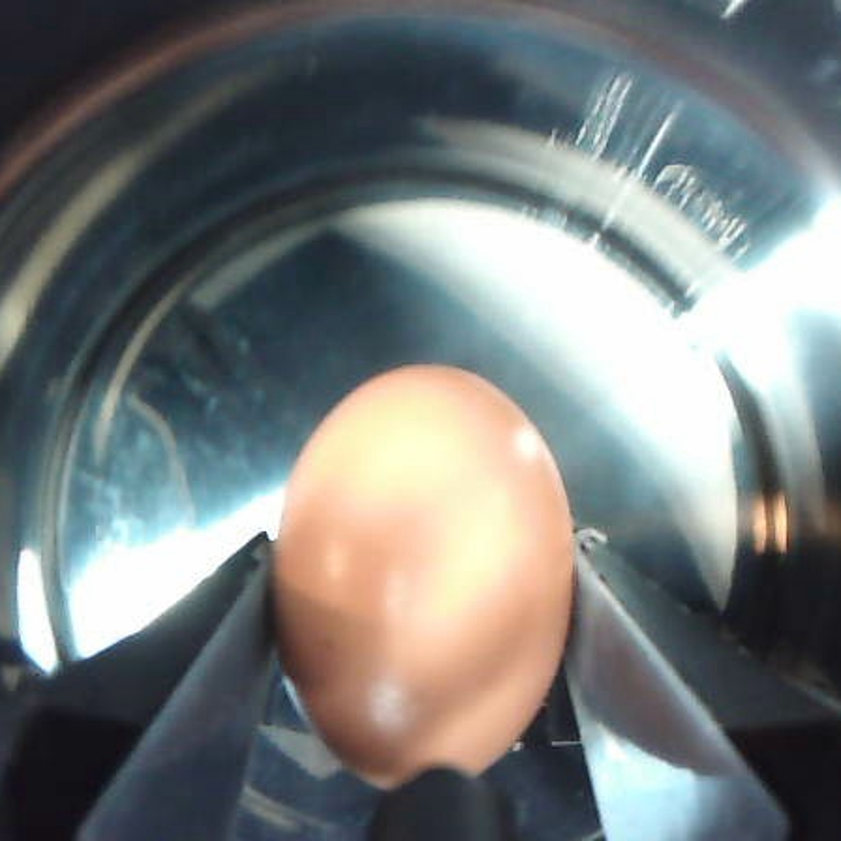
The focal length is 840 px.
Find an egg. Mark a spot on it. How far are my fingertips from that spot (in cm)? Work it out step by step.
Where the fingertips would meet: pixel (431, 551), depth ≈ 13.4 cm
Egg: pixel (423, 586), depth ≈ 10.0 cm
Forward = object depth − fingertip depth = 10.0 − 13.4 = -3.4 cm
Right of the fingertips ≈ -0.1 cm
Down from the fingertips ≈ -0.2 cm
Total distance = √(forward² + right² + down²) = √((-3.4)² + (-0.1)² + (-0.2)²) = 3.4 cm
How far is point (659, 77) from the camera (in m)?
0.128
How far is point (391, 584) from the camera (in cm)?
10.0
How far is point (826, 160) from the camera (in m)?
0.122
